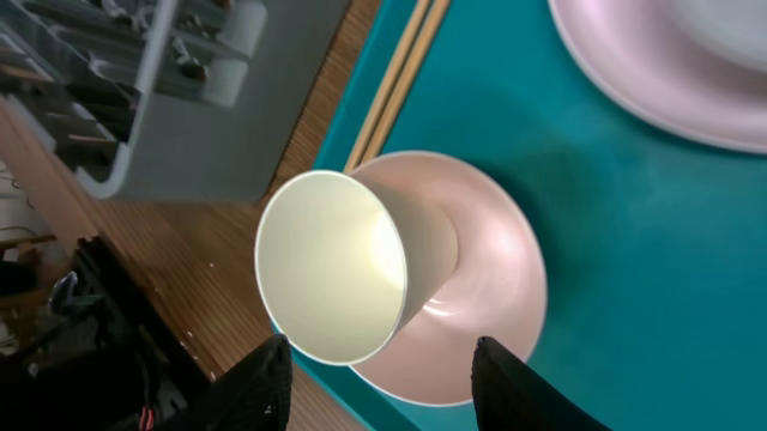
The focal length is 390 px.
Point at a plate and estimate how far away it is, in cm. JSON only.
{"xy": [696, 95], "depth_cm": 15.6}
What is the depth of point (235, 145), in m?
0.241
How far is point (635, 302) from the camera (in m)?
0.179
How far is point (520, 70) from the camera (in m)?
0.197
